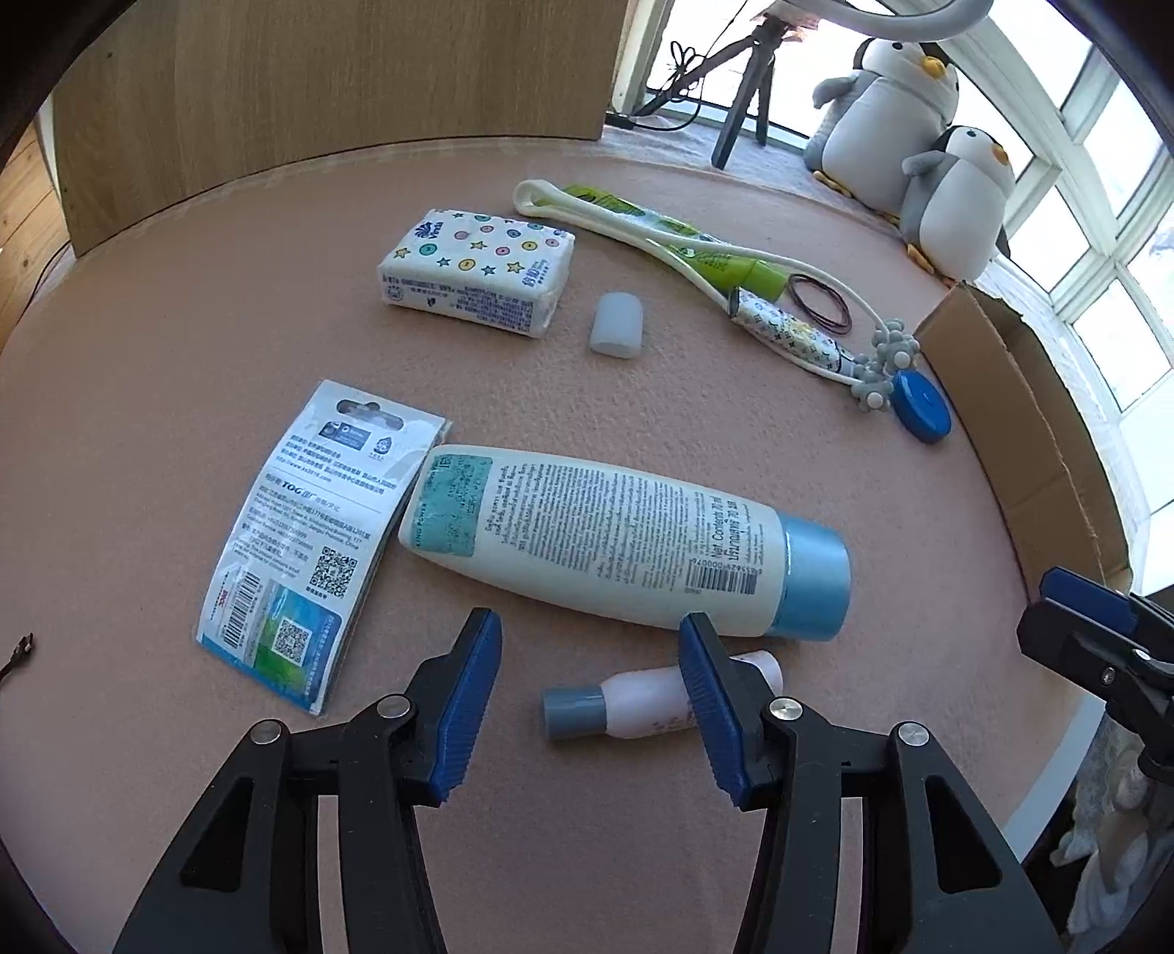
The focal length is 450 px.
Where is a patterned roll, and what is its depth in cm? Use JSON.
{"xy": [785, 331], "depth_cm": 20.0}
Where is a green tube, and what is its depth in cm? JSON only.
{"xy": [695, 259], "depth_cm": 21.1}
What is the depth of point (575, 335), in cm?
18.7
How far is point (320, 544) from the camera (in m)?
0.123
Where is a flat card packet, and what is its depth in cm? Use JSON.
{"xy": [323, 542], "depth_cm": 12.4}
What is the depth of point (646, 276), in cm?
21.6
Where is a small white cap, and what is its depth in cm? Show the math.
Pixel: (616, 326)
Endpoints: (593, 319), (643, 329)
Span in the image = √((643 − 593)² + (329 − 319)²) = 51 px
True span ≈ 2.2 cm
Distance = focal length × true span ÷ span in the image = 450 × 2.2 ÷ 51 = 19.4 cm
